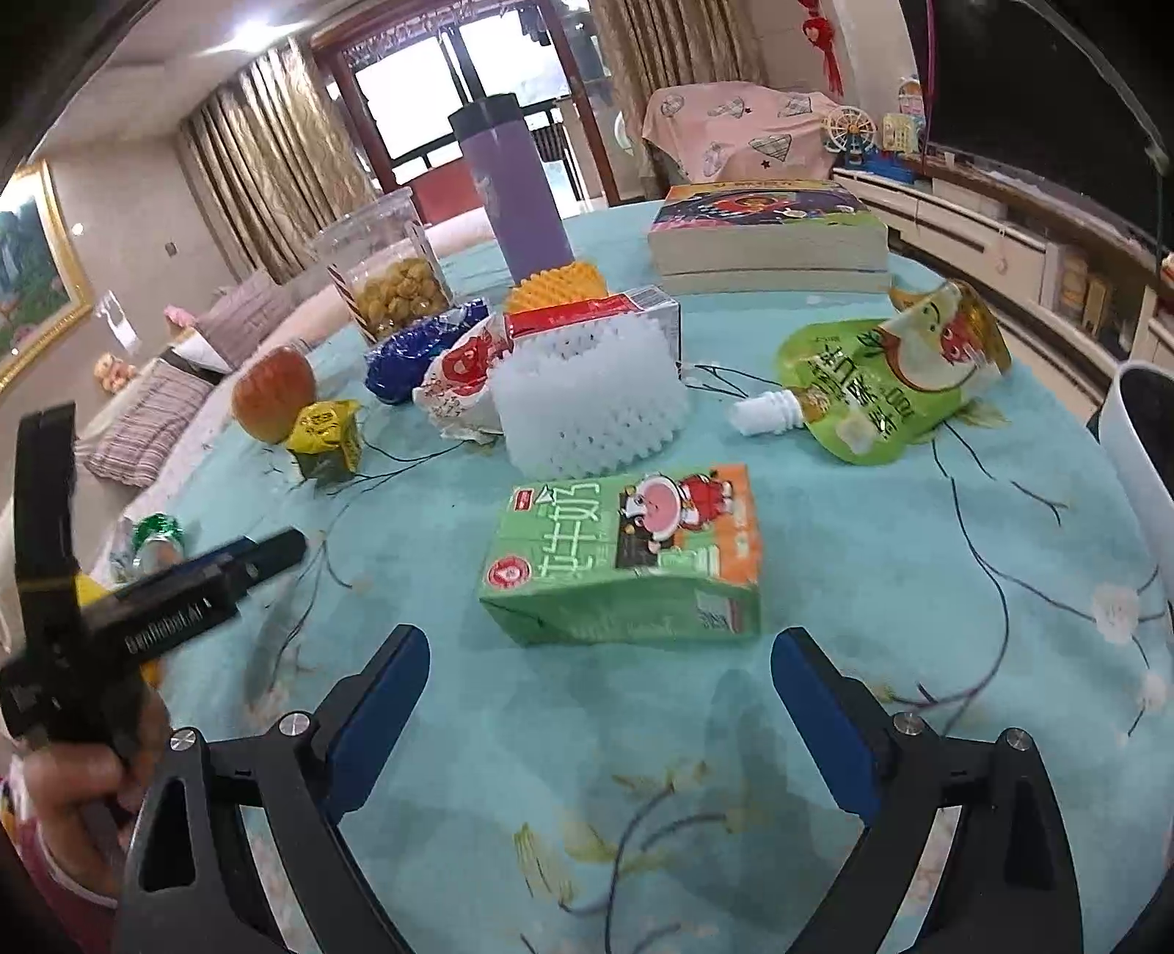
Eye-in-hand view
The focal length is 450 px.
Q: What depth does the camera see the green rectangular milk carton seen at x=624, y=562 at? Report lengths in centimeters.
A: Depth: 12.0 cm.
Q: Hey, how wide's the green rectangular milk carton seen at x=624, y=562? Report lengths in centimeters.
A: It measures about 5.1 cm.
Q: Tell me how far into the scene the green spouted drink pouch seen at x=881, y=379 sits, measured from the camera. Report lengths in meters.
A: Close to 0.155 m.
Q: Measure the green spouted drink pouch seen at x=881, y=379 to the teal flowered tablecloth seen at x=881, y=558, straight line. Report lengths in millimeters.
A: ~79 mm
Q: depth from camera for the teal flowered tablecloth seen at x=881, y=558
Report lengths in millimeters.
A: It's roughly 126 mm from the lens.
